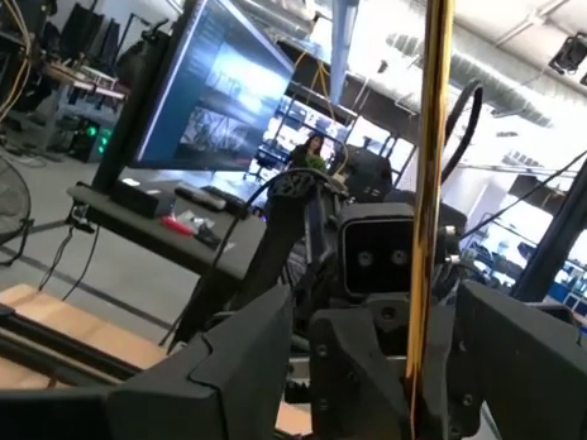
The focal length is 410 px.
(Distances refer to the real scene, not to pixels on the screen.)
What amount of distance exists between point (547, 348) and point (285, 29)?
517.2 centimetres

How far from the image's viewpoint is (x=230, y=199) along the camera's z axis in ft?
4.508

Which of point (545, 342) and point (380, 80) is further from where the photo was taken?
point (380, 80)

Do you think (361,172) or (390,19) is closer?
(361,172)

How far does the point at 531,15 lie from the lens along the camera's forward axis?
3.112m

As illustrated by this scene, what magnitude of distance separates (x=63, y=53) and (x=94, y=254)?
95.96 inches

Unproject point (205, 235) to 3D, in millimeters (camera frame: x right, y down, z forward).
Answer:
(-208, 38, 1011)

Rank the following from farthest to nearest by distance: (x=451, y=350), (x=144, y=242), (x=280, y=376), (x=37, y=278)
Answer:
(x=37, y=278) > (x=144, y=242) > (x=451, y=350) > (x=280, y=376)

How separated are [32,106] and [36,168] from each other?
0.687 meters

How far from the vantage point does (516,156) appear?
14.601 ft

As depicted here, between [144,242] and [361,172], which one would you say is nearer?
[144,242]

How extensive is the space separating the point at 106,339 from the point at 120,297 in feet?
6.433

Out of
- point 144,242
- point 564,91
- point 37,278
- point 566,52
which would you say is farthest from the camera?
point 564,91

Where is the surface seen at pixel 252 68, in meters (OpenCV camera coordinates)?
(-0.112, -0.422, 1.166)

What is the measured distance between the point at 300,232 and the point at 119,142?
0.554 metres

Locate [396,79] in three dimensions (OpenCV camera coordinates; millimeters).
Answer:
(1164, -1587, 4532)

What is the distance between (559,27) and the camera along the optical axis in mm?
3101

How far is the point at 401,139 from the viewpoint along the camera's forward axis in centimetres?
467.4

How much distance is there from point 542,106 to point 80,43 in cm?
460.7

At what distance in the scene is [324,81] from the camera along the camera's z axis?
187.32 inches

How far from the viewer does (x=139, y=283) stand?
2821 millimetres

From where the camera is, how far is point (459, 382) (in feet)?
0.586

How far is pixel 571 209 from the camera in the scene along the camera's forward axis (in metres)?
0.532
